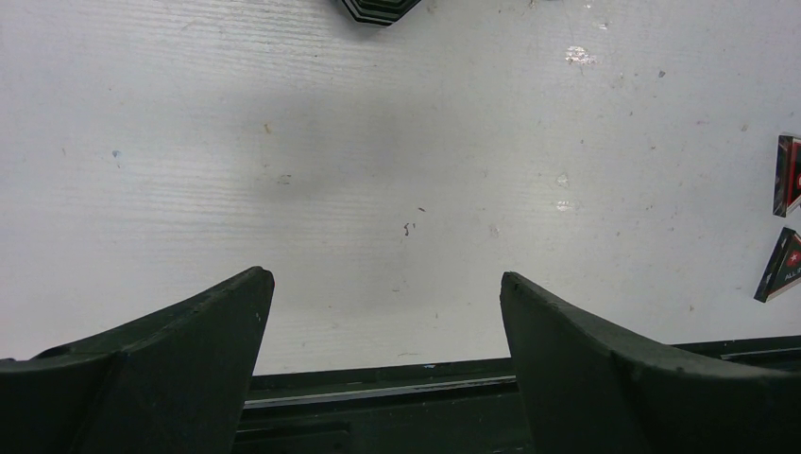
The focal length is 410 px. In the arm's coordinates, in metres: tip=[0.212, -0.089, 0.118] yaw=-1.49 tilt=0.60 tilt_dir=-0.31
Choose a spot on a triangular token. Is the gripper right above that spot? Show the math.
Triangular token: at (788, 153)
Going straight down, the gripper lands at: (345, 200)
Offset right in the picture ≈ 0.346 m
Offset up in the picture ≈ 0.019 m
Picture right, in the arm's axes = (cos(yaw), sin(yaw)) = (cos(-1.49), sin(-1.49)) = (0.081, -0.997)
Picture up, in the arm's axes = (-sin(yaw), cos(yaw)) = (0.997, 0.081)
Move = offset right × picture right + offset up × picture up = 0.346 × (0.081, -0.997) + 0.019 × (0.997, 0.081) = (0.047, -0.343) m
Goal = tip + move = (0.212, -0.089) + (0.047, -0.343) = (0.259, -0.432) m
Length of the move = √(0.047² + (-0.343)²) = 0.346 m
Lined up (within 0.02 m)? 0.346 ≥ 0.02, so no
